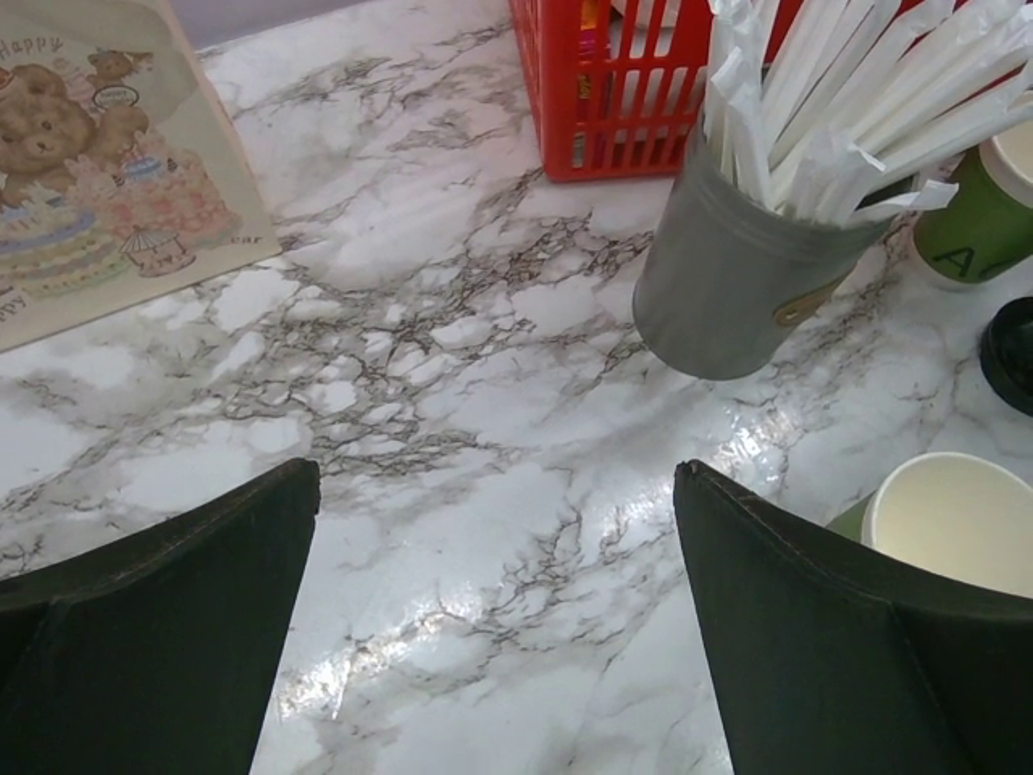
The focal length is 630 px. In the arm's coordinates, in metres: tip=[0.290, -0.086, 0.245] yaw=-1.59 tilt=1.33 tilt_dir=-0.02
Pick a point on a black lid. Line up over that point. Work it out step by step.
Black lid: at (1006, 351)
Spot straight below the gripper: (496, 609)
Offset right in the picture ≈ 0.339 m
Offset up in the picture ≈ 0.164 m
Picture right, in the arm's axes = (cos(yaw), sin(yaw)) = (cos(-1.59), sin(-1.59)) = (-0.019, -1.000)
Picture up, in the arm's axes = (-sin(yaw), cos(yaw)) = (1.000, -0.019)
Move = offset right × picture right + offset up × picture up = 0.339 × (-0.019, -1.000) + 0.164 × (1.000, -0.019) = (0.158, -0.342) m
New position = tip + move = (0.290, -0.086) + (0.158, -0.342) = (0.448, -0.428) m
Length of the move = √(0.158² + (-0.342)²) = 0.377 m
Lined up before moving (within 0.02 m)? 0.377 ≥ 0.02, so no
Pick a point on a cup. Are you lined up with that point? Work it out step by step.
Cup: at (953, 515)
Spot straight below the gripper: (496, 609)
Offset right in the picture ≈ 0.219 m
Offset up in the picture ≈ 0.032 m
Picture right, in the arm's axes = (cos(yaw), sin(yaw)) = (cos(-1.59), sin(-1.59)) = (-0.019, -1.000)
Picture up, in the arm's axes = (-sin(yaw), cos(yaw)) = (1.000, -0.019)
Move = offset right × picture right + offset up × picture up = 0.219 × (-0.019, -1.000) + 0.032 × (1.000, -0.019) = (0.028, -0.220) m
New position = tip + move = (0.290, -0.086) + (0.028, -0.220) = (0.318, -0.306) m
Length of the move = √(0.028² + (-0.220)²) = 0.222 m
Lined up (within 0.02 m)? 0.222 ≥ 0.02, so no
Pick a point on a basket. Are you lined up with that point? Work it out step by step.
Basket: at (615, 92)
Spot straight below the gripper: (496, 609)
Offset right in the picture ≈ 0.068 m
Offset up in the picture ≈ 0.291 m
Picture right, in the arm's axes = (cos(yaw), sin(yaw)) = (cos(-1.59), sin(-1.59)) = (-0.019, -1.000)
Picture up, in the arm's axes = (-sin(yaw), cos(yaw)) = (1.000, -0.019)
Move = offset right × picture right + offset up × picture up = 0.068 × (-0.019, -1.000) + 0.291 × (1.000, -0.019) = (0.290, -0.074) m
New position = tip + move = (0.290, -0.086) + (0.290, -0.074) = (0.580, -0.160) m
Length of the move = √(0.290² + (-0.074)²) = 0.299 m
Lined up (within 0.02 m)? 0.299 ≥ 0.02, so no
